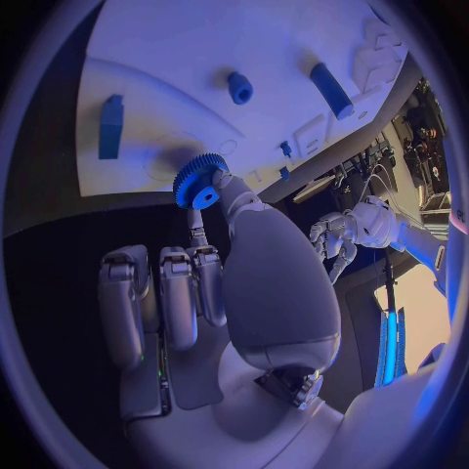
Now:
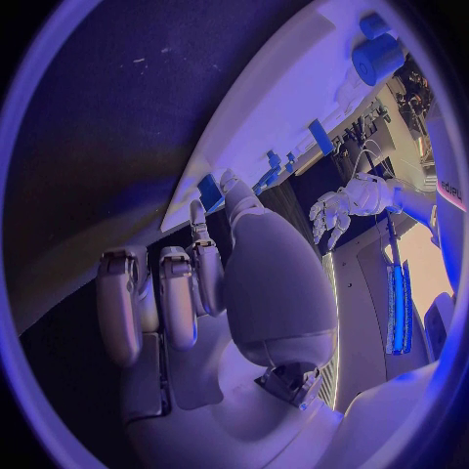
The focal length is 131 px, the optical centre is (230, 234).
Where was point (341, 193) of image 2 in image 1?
[348, 216]
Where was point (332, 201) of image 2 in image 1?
[337, 224]
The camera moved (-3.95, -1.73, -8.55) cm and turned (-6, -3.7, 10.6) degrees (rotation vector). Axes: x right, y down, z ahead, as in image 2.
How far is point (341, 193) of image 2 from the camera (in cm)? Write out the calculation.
Same point in image 1: (348, 216)
Lens distortion: too large to triangulate
Depth ≈ 31.6 cm
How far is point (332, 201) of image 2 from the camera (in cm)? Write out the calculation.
Same point in image 1: (337, 224)
Lens distortion: too large to triangulate
Depth ≈ 32.1 cm
